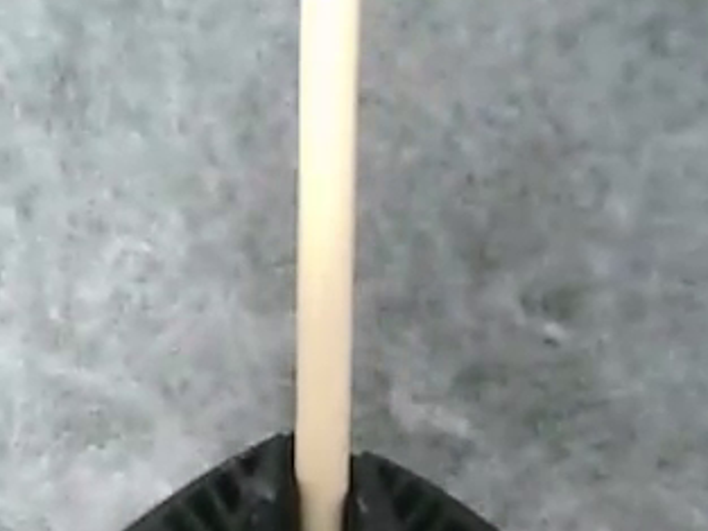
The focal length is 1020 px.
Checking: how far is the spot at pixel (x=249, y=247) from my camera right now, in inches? Estimated at 5.5 in.
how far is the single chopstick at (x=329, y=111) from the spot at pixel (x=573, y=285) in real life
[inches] Roughly 1.5 in.
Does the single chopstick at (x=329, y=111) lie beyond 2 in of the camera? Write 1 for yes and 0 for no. 1
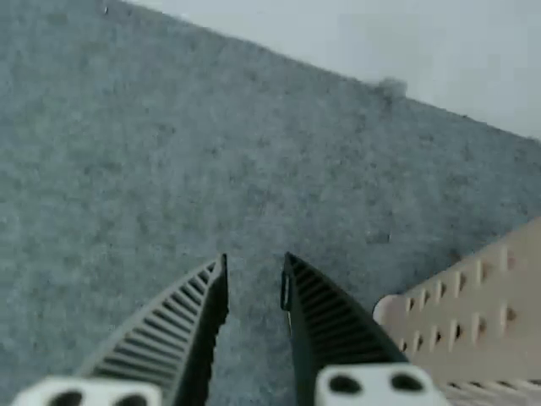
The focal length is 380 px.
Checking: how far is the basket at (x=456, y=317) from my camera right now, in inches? Estimated at 7.2 in.
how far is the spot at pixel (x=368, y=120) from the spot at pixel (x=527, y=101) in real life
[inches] Roughly 6.8 in.
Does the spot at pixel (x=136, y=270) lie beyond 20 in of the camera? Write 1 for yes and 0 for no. 0
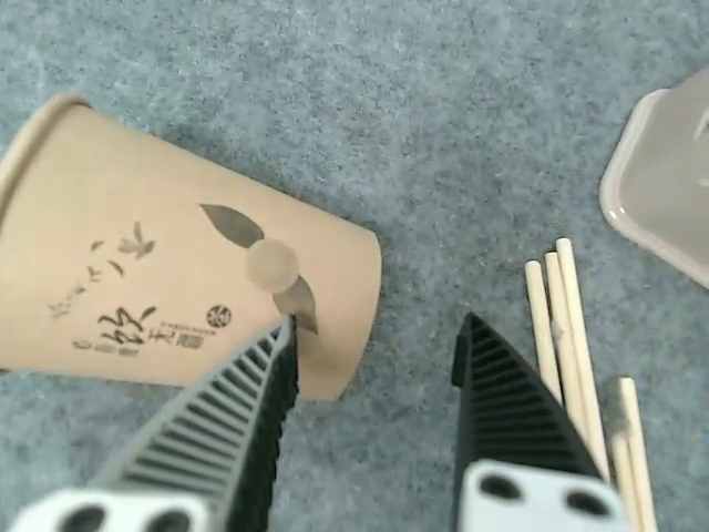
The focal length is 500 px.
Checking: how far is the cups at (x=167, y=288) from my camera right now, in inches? Estimated at 4.8 in.
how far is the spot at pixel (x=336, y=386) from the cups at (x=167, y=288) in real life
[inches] Roughly 2.5 in.
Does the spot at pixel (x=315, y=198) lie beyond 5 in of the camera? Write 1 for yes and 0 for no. 1
